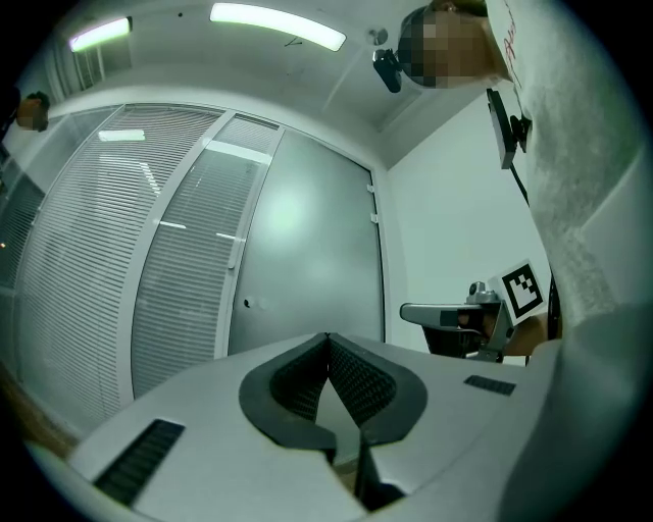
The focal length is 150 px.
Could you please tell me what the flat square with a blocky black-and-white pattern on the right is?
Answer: A printed fiducial marker.
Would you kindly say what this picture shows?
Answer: It shows a fisheye view from a gripper in a room with a frosted door, blinds and bright ceiling lights, with a person leaning in on the right.
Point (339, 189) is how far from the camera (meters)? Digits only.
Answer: 0.903
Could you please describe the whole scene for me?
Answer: This is a wide fisheye view of an office-like room, with a pair of dark gripper jaws at the bottom. Behind them are a frosted door, glass panels with horizontal blinds, and a white wall, with long lights on the ceiling. A person in a light top with a blurred face leans in at the upper right, and part of another person's head shows at the far left.
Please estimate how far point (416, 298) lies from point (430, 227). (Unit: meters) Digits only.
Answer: 0.464
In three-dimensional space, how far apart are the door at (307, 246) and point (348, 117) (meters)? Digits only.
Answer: 1.700
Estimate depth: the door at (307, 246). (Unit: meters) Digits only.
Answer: 0.694
